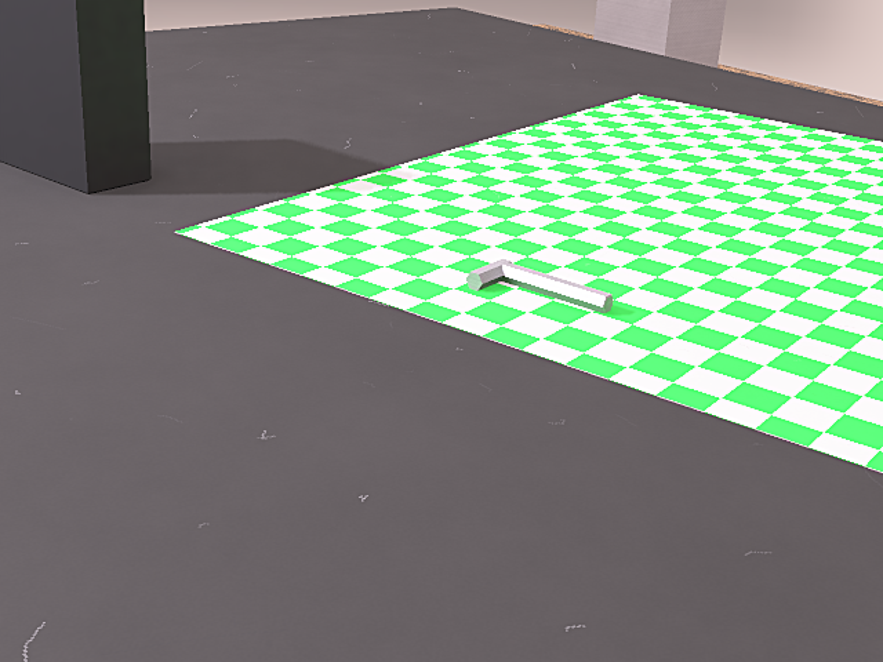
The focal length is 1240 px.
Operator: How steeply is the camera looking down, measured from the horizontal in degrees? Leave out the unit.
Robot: 23
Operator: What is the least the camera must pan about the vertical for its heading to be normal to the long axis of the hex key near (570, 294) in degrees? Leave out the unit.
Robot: 38
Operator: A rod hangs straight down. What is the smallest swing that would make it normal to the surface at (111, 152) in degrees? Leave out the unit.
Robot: 90
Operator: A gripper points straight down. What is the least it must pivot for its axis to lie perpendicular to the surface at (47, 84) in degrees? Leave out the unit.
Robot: 90
